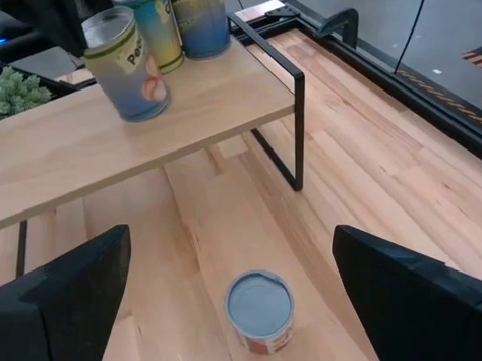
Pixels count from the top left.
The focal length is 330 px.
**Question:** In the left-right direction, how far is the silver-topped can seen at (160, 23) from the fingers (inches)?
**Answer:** 2.5in left

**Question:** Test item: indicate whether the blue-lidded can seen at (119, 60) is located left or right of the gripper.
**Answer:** Left

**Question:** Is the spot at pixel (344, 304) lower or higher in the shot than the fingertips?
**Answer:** Lower

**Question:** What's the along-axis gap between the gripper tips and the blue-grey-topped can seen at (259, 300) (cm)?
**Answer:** Approximately 15.7cm

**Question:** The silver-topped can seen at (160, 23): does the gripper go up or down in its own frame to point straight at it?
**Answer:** Up

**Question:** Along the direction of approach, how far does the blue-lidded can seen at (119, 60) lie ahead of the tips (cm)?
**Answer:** Approximately 24.5cm

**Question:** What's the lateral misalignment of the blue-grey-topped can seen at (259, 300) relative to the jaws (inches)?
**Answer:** 1.6in right

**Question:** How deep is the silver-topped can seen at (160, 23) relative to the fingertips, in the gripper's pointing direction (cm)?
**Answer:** Approximately 33.2cm

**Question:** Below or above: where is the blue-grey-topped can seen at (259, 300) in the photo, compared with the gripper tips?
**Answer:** Below

